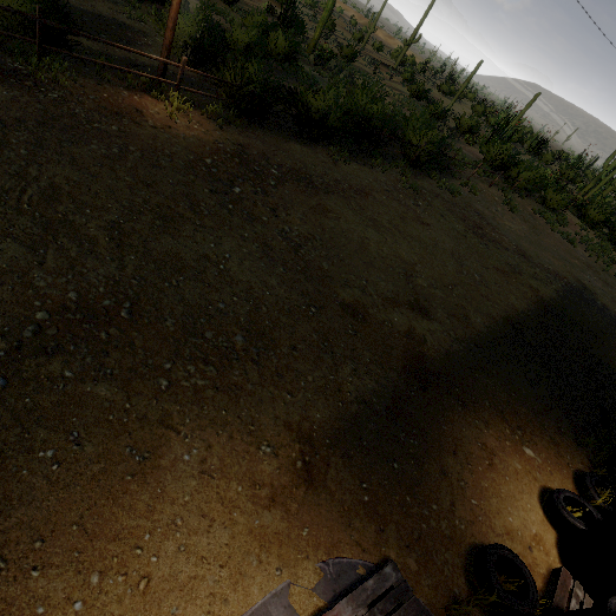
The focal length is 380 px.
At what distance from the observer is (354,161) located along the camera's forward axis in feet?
43.9

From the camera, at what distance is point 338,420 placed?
15.6 feet

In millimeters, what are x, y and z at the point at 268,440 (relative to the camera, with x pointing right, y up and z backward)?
(-446, -1471, -4110)

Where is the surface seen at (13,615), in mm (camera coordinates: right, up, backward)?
(-1961, -2047, -2332)

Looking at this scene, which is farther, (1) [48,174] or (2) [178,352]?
(1) [48,174]

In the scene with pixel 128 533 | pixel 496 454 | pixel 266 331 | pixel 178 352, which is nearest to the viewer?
pixel 128 533

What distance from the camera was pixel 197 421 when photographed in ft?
12.6

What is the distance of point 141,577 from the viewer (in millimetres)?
2800

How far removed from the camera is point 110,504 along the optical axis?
3.02 meters

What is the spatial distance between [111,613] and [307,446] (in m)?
2.30

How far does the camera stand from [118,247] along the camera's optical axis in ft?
16.2

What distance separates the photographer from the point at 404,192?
13153 millimetres

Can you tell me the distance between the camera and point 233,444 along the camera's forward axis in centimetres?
387

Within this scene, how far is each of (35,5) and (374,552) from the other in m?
10.7

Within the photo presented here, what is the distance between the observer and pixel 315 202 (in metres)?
8.98

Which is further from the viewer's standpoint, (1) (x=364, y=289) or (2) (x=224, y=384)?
(1) (x=364, y=289)

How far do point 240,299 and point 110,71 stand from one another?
7124 millimetres

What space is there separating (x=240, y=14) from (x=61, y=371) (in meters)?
31.9

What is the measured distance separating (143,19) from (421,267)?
520 inches

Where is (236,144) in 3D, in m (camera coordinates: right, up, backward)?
(-1.80, 4.05, -9.42)

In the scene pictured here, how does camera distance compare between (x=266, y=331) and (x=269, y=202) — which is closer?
(x=266, y=331)

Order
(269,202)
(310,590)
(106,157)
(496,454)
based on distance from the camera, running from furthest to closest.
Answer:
(269,202)
(106,157)
(496,454)
(310,590)

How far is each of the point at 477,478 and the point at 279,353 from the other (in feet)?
10.4
